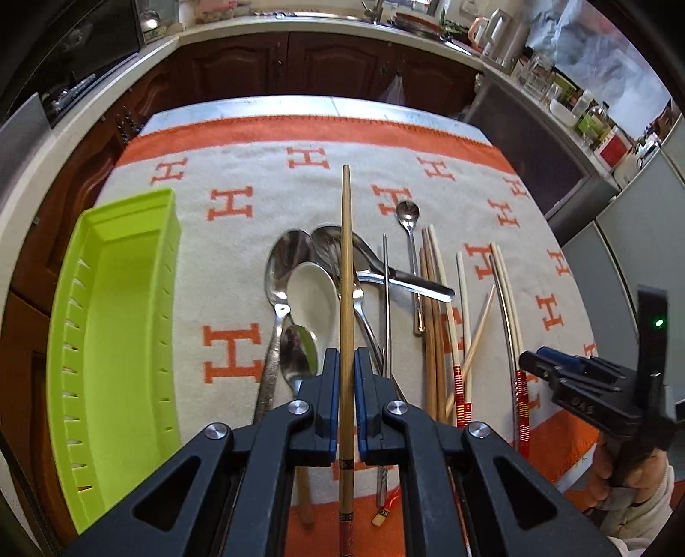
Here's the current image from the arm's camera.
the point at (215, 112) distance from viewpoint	31.8 centimeters.
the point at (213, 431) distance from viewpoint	6.2 centimeters.
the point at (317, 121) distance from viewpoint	32.5 centimeters.
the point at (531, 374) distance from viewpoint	21.2 centimeters.
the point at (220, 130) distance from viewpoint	29.0 centimeters.
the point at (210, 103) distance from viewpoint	33.2 centimeters.
